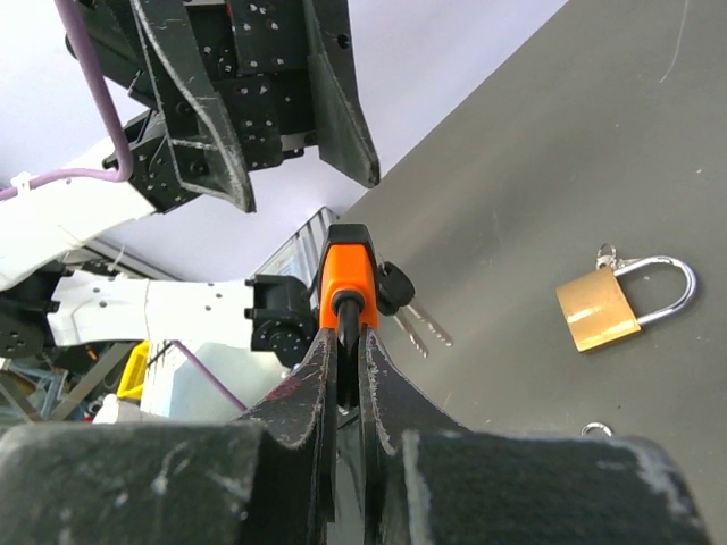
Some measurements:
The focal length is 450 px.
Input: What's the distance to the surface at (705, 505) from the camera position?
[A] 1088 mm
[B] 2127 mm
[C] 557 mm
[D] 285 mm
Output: D
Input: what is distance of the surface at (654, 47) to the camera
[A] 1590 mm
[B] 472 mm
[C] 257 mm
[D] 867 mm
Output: B
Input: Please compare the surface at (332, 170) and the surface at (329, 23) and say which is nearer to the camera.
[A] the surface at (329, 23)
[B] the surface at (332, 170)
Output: A
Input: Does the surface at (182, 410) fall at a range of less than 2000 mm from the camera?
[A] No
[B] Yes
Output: B
